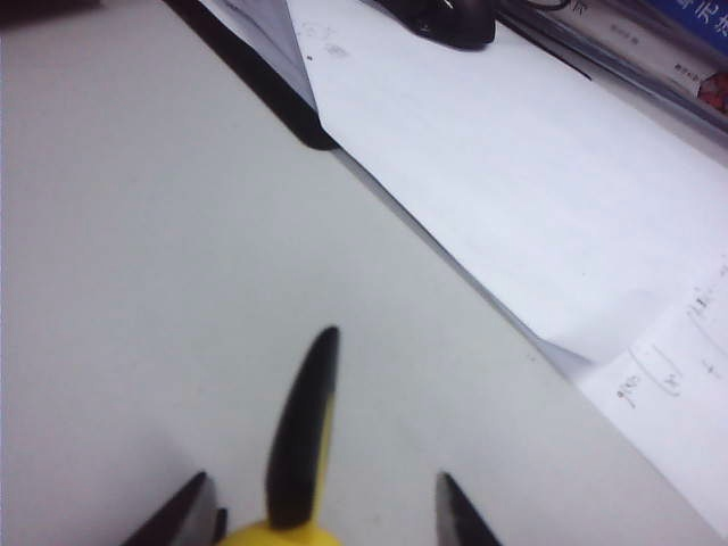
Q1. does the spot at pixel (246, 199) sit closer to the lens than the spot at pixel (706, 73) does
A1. yes

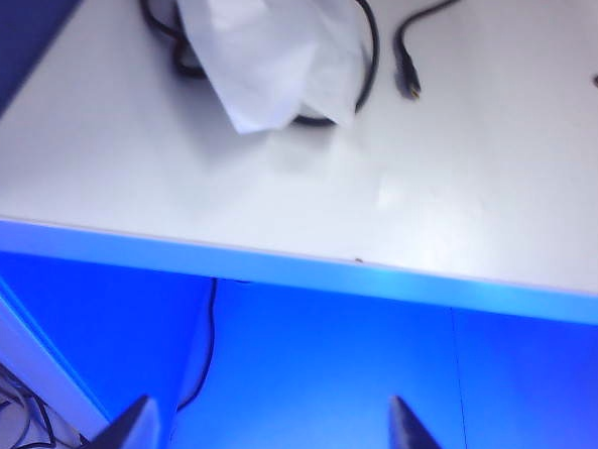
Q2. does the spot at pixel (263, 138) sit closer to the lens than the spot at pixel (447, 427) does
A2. yes

